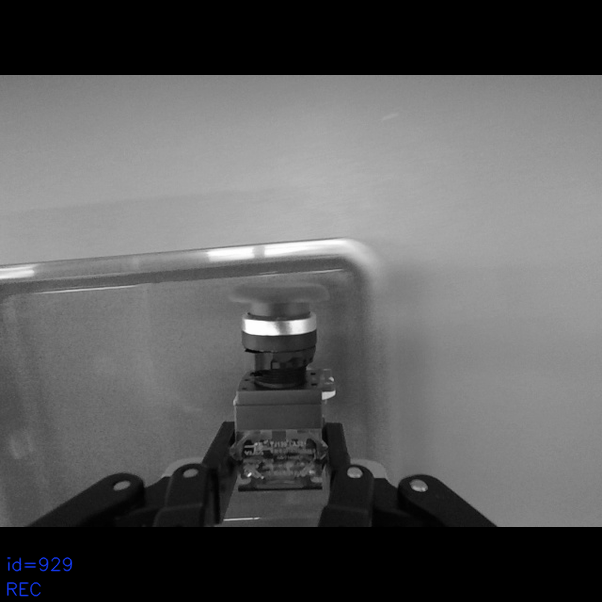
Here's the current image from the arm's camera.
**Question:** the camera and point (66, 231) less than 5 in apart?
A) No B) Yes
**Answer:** A

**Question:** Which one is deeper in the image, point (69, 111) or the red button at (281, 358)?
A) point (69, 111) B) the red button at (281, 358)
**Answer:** A

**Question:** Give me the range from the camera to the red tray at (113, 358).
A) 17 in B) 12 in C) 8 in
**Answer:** B

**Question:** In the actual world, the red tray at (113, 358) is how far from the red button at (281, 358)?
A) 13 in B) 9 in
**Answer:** B

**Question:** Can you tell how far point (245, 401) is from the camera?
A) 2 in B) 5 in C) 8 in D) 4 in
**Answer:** B

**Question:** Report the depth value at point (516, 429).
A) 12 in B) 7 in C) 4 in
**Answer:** A

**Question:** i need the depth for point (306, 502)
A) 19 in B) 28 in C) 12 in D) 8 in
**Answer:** C

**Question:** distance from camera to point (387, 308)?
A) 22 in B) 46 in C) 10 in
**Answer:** C

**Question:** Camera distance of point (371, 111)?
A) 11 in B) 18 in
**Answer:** A

